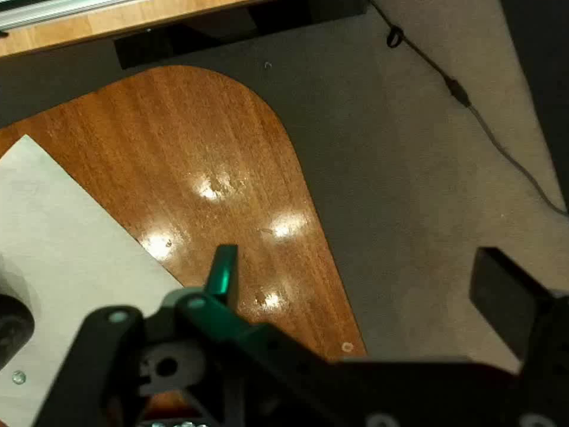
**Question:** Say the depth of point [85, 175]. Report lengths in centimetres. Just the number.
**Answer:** 50.7

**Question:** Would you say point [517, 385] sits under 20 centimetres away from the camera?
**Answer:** yes

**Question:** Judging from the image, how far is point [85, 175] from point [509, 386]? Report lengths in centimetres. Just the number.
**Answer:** 51.3

